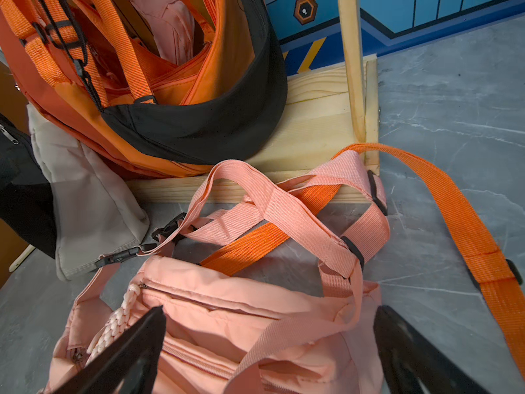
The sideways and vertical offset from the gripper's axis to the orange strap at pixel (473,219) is 0.183 metres to the right and 0.021 metres down.
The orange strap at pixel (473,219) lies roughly 0.213 metres from the fingertips.
